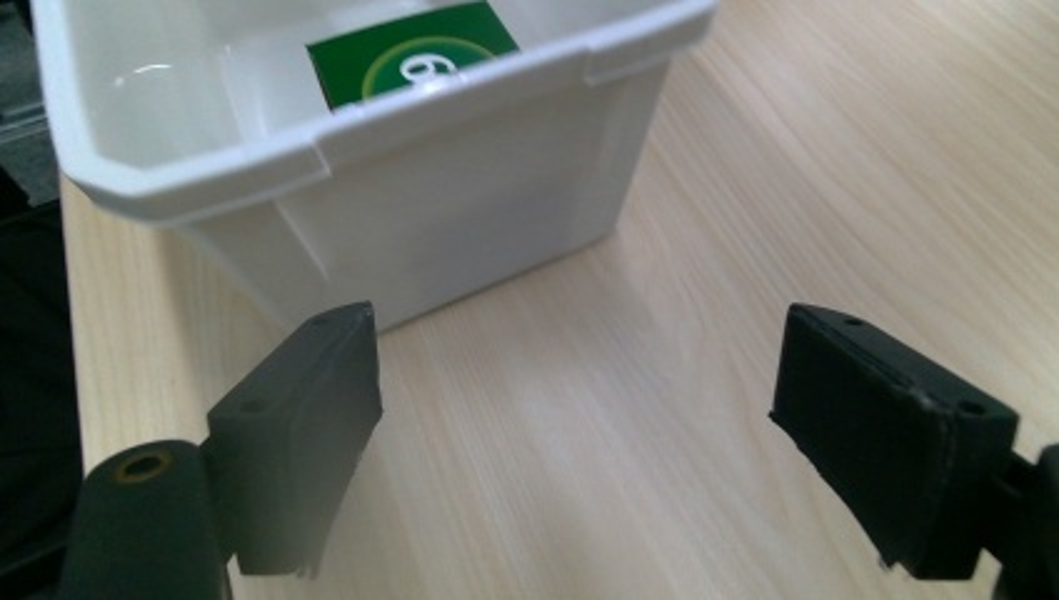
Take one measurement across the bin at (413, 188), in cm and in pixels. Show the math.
True size ~ 16.6 cm
Opposite edges: (61, 165), (635, 165)
Apparent size = 635 - 61 = 574 px
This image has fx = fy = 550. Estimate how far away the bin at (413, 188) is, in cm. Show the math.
Distance = focal length * true size / apparent size = 550 * 16.6 / 574 = 15.9 cm
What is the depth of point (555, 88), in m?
0.143
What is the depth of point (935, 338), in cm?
23.8
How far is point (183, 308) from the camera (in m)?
0.243
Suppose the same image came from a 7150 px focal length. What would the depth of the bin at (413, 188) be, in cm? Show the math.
Distance = focal length * true size / apparent size = 7150 * 16.6 / 574 = 206.8 cm
